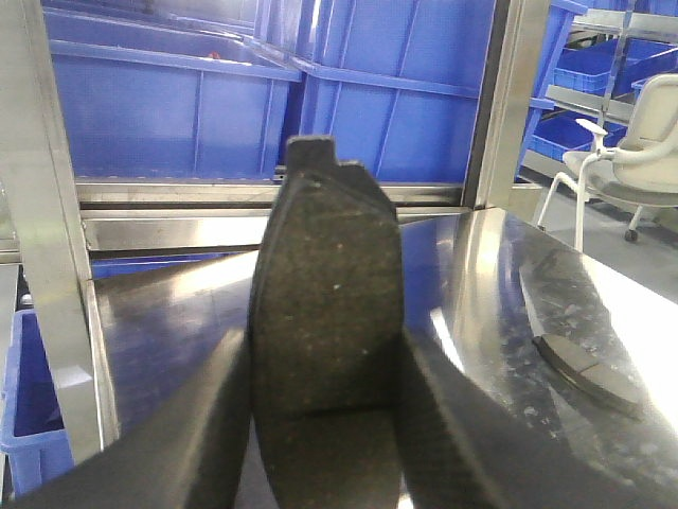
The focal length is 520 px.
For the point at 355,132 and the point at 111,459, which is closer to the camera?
the point at 111,459

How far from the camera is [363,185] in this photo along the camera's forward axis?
114 mm

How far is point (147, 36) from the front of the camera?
36.52 inches

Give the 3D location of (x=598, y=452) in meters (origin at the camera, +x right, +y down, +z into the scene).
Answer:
(0.212, 0.173, 0.413)

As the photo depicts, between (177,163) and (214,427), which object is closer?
(214,427)

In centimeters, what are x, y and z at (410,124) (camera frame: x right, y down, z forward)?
(13.2, -16.7, 82.7)

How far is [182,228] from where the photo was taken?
2.095ft

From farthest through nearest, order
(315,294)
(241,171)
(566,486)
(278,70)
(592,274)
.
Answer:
(241,171)
(278,70)
(592,274)
(315,294)
(566,486)

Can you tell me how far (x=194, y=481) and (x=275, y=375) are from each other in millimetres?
46

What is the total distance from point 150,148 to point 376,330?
66.4 centimetres

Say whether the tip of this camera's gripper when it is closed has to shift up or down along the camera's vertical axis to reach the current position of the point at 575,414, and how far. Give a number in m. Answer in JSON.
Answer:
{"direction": "down", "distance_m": 0.125}

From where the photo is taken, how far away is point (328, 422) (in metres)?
0.116

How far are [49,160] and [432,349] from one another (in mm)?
526

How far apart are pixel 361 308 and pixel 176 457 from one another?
5.4cm

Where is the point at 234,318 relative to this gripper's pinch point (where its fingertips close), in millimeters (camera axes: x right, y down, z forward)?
(-95, 61, 422)

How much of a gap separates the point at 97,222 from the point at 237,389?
1.794ft

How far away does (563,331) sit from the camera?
0.552 metres

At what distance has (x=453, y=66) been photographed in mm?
816

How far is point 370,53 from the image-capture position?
0.749 metres

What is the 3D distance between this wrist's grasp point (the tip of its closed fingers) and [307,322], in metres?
0.013

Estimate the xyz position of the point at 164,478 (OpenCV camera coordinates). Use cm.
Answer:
(-1.9, 3.0, 6.3)

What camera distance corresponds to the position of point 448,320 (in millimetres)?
558

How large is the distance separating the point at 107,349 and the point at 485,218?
55.9 centimetres

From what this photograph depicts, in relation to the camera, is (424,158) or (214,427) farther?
(424,158)

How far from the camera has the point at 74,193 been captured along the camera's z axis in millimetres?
557

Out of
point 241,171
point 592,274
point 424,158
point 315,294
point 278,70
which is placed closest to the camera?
point 315,294

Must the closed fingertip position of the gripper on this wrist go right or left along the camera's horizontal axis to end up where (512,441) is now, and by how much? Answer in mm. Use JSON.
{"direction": "right", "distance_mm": 26}
